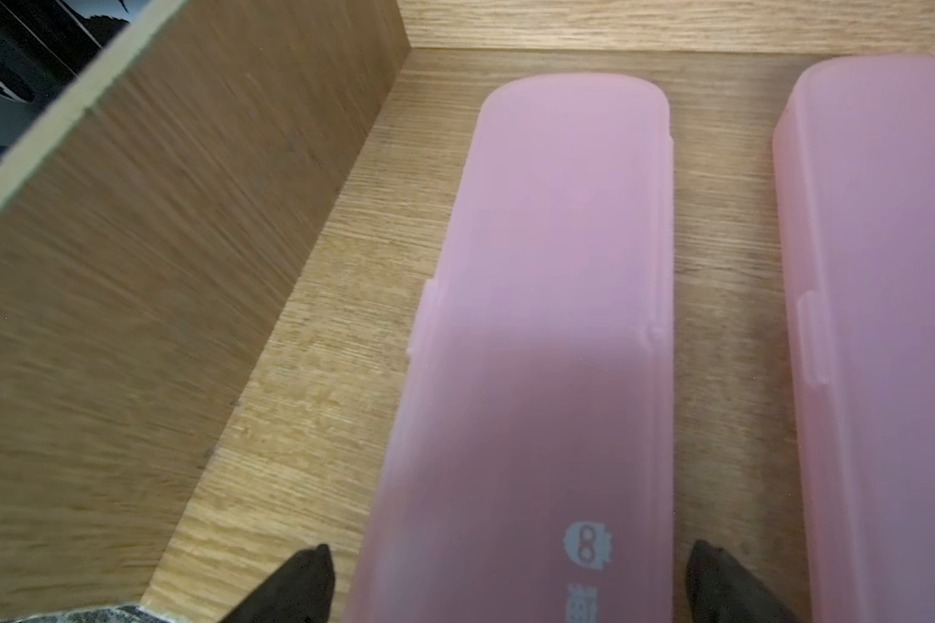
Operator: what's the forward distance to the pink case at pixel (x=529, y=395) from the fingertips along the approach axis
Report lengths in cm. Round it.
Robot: 3 cm
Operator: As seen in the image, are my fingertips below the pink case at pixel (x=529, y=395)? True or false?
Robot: true
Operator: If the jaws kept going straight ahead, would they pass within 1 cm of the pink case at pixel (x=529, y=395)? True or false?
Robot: false
